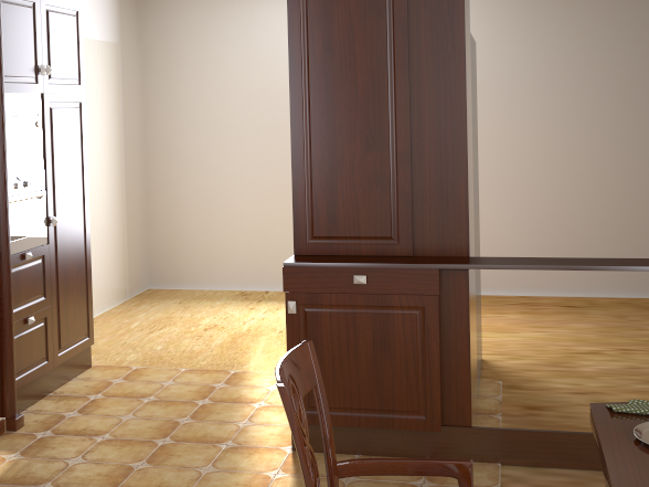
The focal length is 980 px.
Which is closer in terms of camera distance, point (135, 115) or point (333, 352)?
point (333, 352)

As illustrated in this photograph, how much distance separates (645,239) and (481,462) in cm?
367

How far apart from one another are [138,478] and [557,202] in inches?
170

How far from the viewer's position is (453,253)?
4052 mm

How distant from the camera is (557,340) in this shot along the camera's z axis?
598cm

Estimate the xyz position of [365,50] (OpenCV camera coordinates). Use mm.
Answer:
(171, -793, 3973)

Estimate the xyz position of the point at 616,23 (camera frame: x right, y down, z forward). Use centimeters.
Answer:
(208, -157, 697)

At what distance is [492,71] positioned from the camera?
7172 mm

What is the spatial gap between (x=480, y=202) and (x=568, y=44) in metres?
1.31

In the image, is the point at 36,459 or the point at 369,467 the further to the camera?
the point at 36,459

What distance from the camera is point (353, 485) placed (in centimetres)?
379

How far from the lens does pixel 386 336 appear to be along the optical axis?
396cm

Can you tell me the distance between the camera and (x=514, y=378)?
5.21 metres

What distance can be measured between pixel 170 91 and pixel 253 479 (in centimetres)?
444

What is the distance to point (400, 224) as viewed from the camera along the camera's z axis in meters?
4.05

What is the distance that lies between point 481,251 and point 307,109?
3.60 m

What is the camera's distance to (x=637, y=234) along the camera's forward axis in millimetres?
7163

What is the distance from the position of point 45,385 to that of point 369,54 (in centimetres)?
239

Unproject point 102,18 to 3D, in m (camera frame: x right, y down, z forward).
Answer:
(-1.61, -1.63, 6.87)

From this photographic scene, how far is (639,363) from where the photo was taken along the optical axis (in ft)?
17.9

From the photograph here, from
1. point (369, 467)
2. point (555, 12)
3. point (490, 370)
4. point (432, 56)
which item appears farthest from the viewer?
point (555, 12)

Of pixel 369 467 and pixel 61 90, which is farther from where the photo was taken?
pixel 61 90

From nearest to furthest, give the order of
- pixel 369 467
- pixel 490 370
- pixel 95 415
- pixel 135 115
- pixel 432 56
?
pixel 369 467 → pixel 432 56 → pixel 95 415 → pixel 490 370 → pixel 135 115
